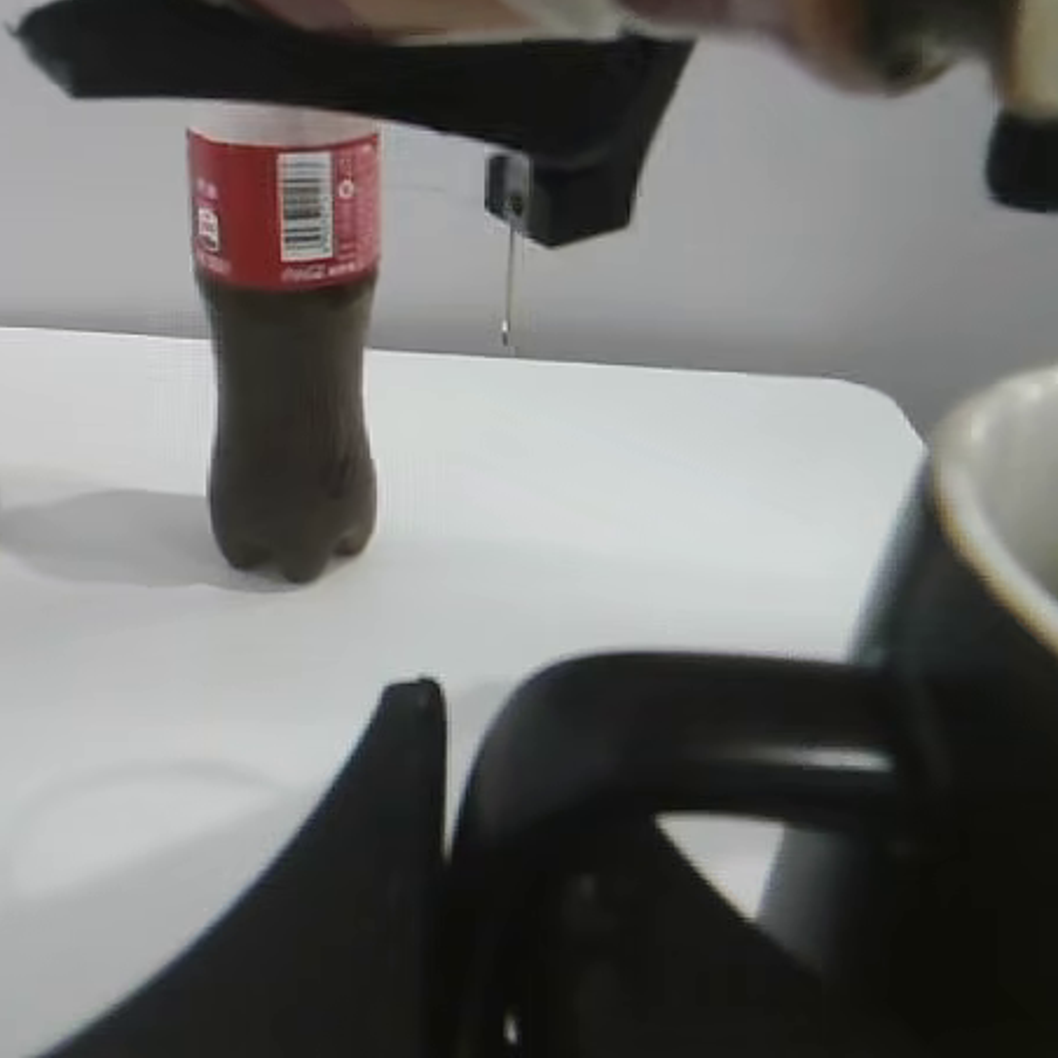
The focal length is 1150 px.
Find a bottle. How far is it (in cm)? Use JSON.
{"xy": [284, 179], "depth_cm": 34.7}
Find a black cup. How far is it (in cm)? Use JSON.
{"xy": [979, 782], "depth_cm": 7.1}
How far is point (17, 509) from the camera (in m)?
0.449
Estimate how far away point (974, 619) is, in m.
0.073
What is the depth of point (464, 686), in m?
0.365
